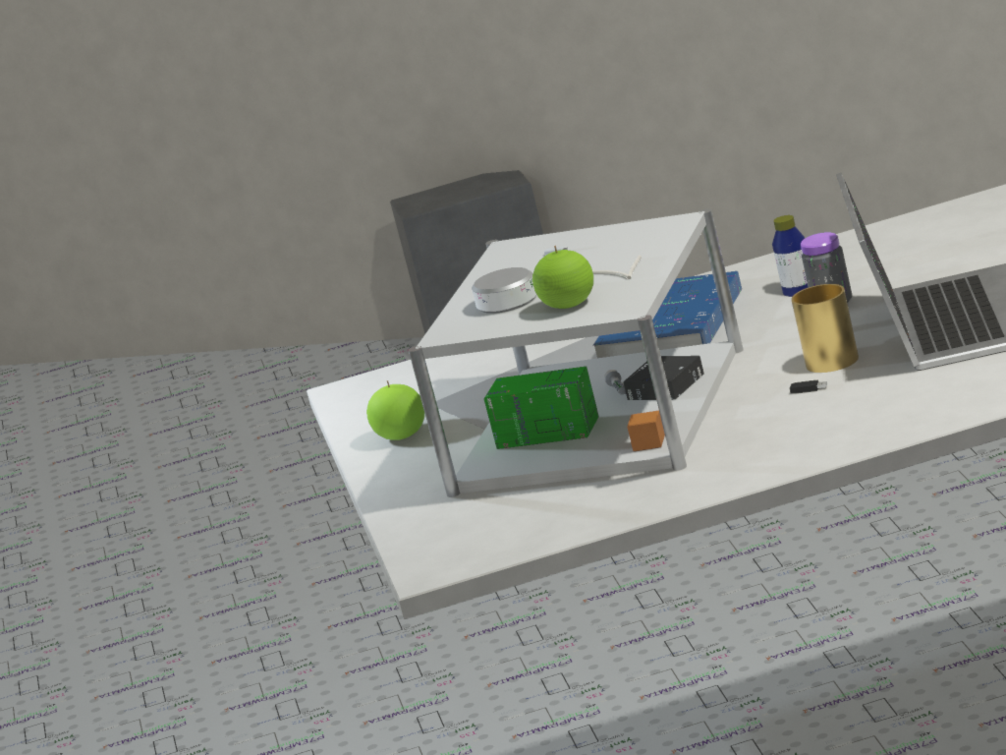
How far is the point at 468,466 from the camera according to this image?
14.279 ft

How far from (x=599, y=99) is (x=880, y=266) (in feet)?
9.667

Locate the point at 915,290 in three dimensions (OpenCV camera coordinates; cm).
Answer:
(59.0, -12.4, 458.7)

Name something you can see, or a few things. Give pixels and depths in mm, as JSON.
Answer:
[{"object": "bottle", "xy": [789, 256], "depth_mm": 4699}]

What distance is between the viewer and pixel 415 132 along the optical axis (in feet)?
24.954

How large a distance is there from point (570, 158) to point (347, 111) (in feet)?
1.907

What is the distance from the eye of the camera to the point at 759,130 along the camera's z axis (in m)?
7.220

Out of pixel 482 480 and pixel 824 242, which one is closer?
pixel 482 480

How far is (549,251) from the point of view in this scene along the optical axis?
176.09 inches

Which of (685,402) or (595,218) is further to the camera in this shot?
(595,218)

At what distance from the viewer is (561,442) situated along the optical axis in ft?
14.275

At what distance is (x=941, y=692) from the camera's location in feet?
17.903

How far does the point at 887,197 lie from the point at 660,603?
1478 millimetres

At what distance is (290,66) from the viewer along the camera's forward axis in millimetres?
7677

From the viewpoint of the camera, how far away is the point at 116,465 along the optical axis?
750.7cm

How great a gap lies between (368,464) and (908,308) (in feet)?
2.600

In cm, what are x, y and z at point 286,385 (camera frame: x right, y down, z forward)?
(-52.4, 2.0, 774.6)

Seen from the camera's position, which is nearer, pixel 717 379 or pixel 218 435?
pixel 717 379
